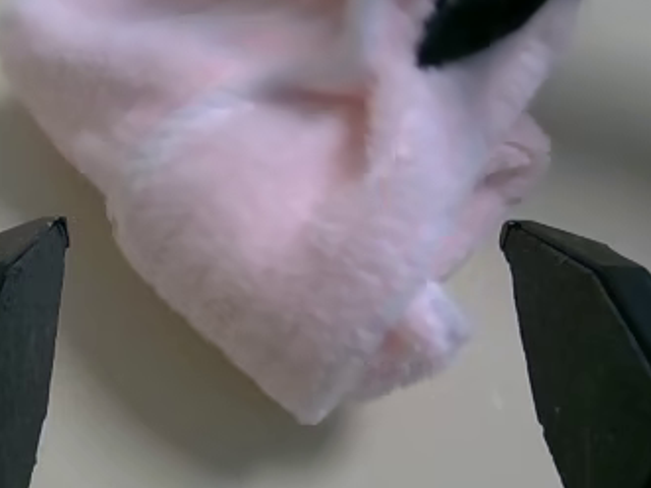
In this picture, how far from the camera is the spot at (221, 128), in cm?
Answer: 21.1cm.
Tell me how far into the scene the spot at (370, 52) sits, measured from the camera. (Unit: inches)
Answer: 8.4in.
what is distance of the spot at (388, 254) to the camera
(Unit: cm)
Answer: 19.9cm.
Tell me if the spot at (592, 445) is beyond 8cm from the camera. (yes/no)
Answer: Yes.
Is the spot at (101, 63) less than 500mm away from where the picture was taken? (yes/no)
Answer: Yes.
